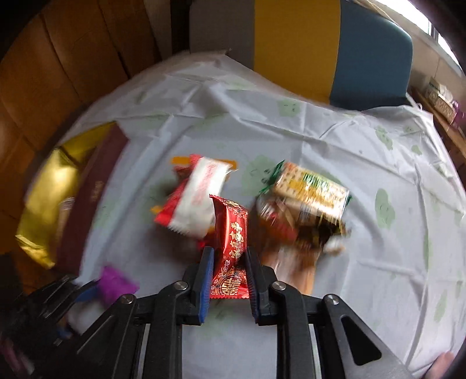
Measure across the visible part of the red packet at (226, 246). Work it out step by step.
Physical size ≈ 2.2 cm
Opposite edges: (215, 246), (246, 246)
Apparent size = 246 − 215 = 31 px
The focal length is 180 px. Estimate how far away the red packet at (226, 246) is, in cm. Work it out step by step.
Distance = focal length × physical size / apparent size = 180 × 2.2 / 31 = 12.8 cm
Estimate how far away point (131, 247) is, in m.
0.193
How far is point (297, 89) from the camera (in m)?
0.659
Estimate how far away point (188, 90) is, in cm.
35.5
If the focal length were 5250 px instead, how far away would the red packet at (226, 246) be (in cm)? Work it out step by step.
Distance = focal length × physical size / apparent size = 5250 × 2.2 / 31 = 372.6 cm
